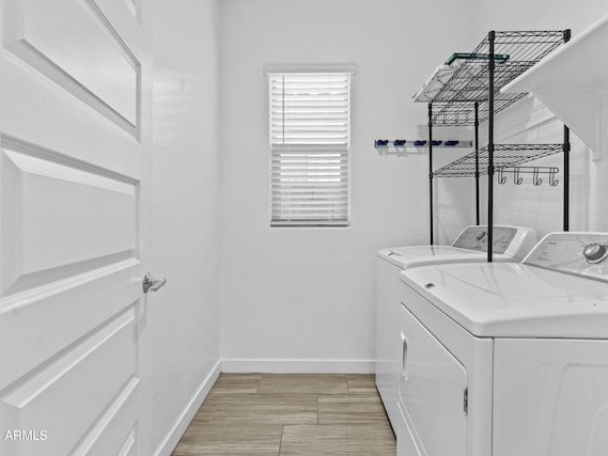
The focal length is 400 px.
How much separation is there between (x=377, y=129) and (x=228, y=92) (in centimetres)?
105

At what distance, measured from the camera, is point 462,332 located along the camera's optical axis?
2.79ft

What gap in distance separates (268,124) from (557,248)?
6.31ft

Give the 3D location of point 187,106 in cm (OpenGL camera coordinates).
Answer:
(-59, 62, -203)

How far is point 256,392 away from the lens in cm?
240

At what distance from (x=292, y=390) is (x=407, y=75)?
7.16 ft

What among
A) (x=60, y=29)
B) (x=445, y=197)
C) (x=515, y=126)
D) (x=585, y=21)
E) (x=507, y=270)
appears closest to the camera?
(x=60, y=29)

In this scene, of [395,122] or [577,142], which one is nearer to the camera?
[577,142]

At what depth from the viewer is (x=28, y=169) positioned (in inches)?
23.0

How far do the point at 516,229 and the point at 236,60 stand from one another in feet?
6.70

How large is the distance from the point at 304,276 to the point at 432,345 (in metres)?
1.67

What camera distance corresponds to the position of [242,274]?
274 cm

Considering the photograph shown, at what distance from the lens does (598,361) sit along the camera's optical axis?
2.47ft

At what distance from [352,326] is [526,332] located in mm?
2005

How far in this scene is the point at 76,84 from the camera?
0.73 metres

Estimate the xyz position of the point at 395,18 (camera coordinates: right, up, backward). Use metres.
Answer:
(0.62, 1.41, -2.65)

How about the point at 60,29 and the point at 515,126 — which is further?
the point at 515,126

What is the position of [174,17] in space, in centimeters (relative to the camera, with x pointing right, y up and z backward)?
(-59, 96, -183)

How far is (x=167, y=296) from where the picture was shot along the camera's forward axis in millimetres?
1743

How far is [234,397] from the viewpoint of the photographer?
2.34m

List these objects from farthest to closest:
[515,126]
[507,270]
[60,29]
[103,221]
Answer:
[515,126], [507,270], [103,221], [60,29]

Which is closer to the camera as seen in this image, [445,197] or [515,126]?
[515,126]

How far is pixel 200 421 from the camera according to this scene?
2066 mm
